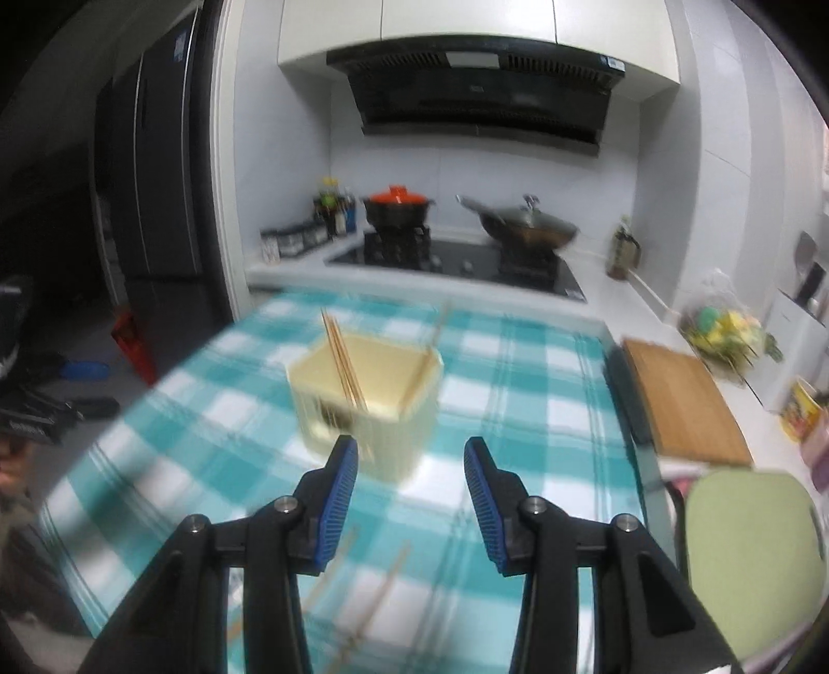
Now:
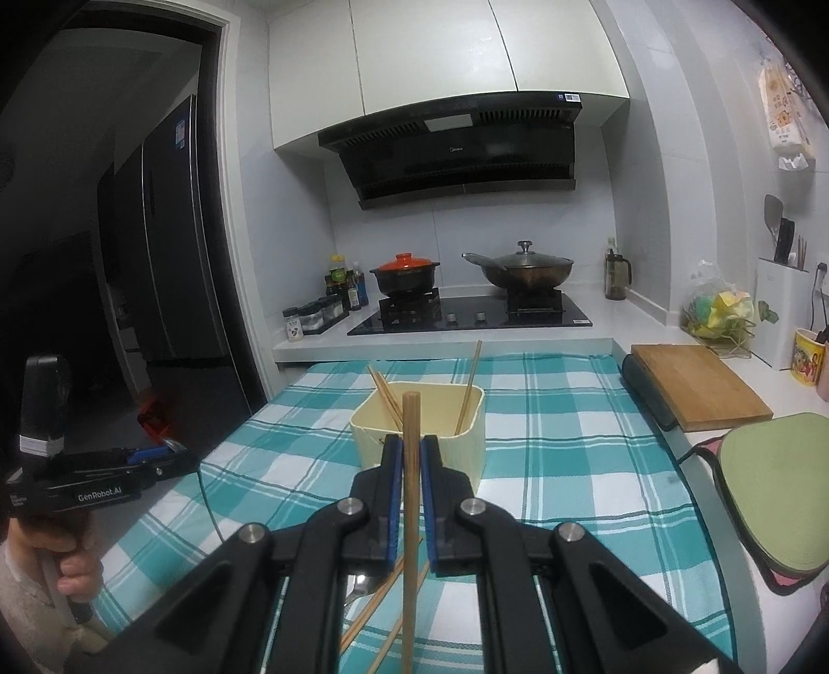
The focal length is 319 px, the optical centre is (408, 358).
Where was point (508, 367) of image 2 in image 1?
[485, 329]
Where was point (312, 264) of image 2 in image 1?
[301, 186]
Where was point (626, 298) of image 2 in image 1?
[627, 280]
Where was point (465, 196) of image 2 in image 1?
[477, 139]
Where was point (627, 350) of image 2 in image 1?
[618, 341]
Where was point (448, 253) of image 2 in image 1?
[447, 193]
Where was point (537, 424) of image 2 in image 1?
[501, 402]
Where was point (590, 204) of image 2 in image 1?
[611, 176]
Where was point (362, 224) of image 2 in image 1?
[362, 149]
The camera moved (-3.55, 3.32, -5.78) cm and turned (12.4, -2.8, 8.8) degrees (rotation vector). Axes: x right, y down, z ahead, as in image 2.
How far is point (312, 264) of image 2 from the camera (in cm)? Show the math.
In image 1: (301, 186)
Lens distortion: too large to triangulate
Estimated depth ≈ 121.1 cm
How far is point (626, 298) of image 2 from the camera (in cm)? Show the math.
In image 1: (627, 280)
Lens distortion: too large to triangulate
Estimated depth ≈ 100.5 cm
